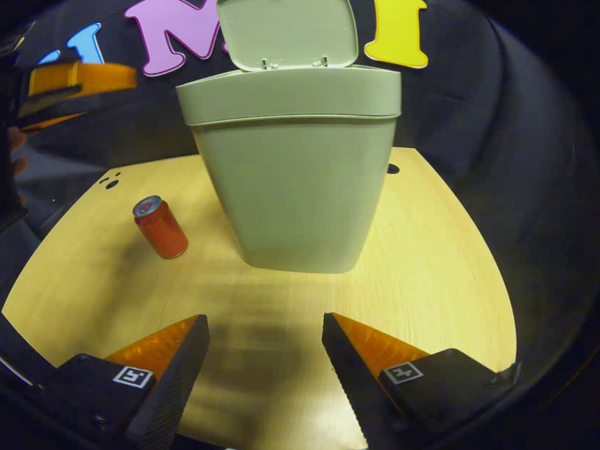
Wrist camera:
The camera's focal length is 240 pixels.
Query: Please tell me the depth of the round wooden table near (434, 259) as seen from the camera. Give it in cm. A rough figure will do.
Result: Approx. 32 centimeters.
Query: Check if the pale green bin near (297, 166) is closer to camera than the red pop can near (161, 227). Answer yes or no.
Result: Yes.
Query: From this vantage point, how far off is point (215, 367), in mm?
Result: Approx. 221 millimeters.
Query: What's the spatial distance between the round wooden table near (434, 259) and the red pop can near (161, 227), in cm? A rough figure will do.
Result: Approx. 43 centimeters.
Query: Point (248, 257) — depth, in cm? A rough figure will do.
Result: Approx. 33 centimeters.
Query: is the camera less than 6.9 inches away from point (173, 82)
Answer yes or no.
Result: No.
